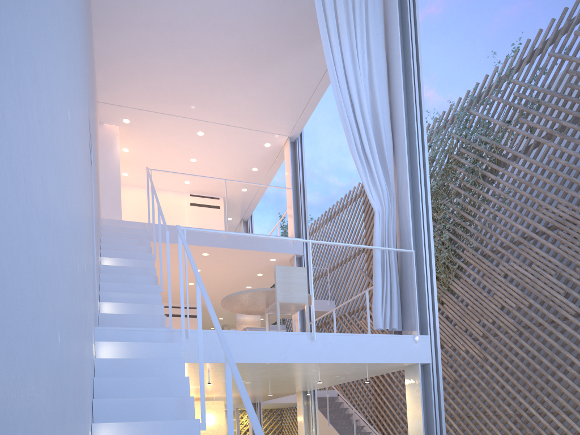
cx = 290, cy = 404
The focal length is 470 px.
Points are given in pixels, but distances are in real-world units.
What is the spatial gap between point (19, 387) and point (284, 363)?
6.68 ft

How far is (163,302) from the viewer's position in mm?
5975

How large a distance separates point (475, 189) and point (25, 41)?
4733 mm

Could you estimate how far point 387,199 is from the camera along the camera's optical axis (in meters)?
2.84

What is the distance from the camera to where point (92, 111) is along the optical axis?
2617 mm

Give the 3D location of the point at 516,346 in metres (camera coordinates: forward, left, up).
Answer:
(4.17, -2.02, 0.52)

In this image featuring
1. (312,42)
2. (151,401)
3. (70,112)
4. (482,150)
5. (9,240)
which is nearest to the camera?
(9,240)

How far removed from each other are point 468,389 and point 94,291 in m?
3.64

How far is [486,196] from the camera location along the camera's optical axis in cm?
440

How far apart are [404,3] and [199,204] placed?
325cm

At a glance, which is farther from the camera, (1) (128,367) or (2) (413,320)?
(2) (413,320)

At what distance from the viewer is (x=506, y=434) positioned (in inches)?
171

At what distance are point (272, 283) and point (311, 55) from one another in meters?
2.25

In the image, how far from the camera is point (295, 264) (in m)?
4.52

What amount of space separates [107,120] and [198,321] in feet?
11.8

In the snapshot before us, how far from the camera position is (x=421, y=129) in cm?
284

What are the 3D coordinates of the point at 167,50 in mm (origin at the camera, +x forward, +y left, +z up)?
(3470, 913, 2637)

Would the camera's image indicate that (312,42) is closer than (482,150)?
Yes

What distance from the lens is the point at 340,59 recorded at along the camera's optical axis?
2.78 metres

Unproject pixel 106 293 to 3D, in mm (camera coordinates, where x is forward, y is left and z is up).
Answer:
(2819, 1112, 676)

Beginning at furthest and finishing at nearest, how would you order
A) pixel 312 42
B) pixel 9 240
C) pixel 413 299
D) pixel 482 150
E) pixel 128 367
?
pixel 482 150, pixel 312 42, pixel 413 299, pixel 128 367, pixel 9 240

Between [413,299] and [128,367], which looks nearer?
[128,367]

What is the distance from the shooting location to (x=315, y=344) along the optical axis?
2.49 m
